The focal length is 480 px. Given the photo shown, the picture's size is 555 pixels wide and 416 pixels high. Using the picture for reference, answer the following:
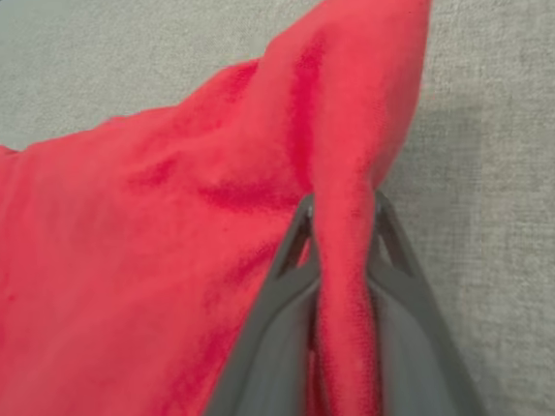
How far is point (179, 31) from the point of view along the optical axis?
244 mm

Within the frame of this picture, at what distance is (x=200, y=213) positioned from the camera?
0.496 feet

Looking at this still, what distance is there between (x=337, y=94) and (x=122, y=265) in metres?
0.094

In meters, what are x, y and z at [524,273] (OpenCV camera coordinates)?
(0.058, 0.016, 0.107)

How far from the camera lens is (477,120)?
13.1cm

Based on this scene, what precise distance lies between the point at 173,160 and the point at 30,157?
95 mm

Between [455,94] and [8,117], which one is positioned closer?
[455,94]

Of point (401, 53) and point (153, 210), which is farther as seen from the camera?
point (153, 210)

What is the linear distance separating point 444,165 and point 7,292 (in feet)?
0.561

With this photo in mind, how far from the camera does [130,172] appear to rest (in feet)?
0.558

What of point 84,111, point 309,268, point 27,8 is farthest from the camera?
point 27,8

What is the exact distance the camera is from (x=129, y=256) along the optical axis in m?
0.160

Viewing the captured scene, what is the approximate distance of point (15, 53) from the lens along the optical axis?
356 millimetres

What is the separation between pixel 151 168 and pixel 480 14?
0.400ft

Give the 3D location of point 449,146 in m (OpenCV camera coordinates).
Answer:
(0.049, -0.017, 0.132)

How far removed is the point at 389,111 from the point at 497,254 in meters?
0.045

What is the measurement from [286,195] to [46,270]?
10.7 centimetres

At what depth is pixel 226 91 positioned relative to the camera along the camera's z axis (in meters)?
0.168

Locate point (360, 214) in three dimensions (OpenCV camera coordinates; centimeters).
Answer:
(1.6, 0.1, 9.4)

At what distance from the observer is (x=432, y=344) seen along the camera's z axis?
6.6 cm

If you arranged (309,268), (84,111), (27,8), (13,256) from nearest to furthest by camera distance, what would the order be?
(309,268), (13,256), (84,111), (27,8)

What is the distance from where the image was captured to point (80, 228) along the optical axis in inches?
7.07
